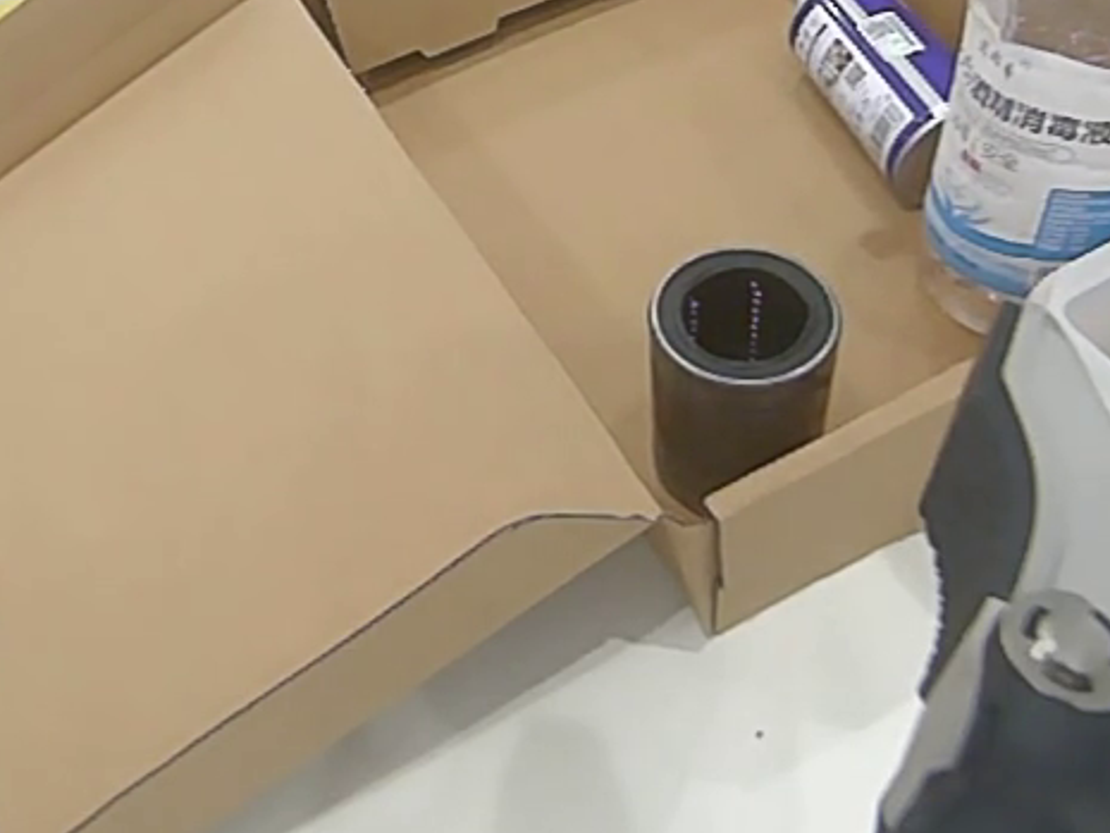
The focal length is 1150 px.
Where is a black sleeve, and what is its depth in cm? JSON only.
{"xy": [741, 366], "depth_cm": 29.8}
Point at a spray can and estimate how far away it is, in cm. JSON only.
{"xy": [867, 68], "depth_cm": 41.9}
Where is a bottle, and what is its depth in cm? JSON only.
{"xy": [1077, 39], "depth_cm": 28.8}
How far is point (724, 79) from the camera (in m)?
0.487
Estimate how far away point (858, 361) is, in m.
0.378
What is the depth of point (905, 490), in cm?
30.9
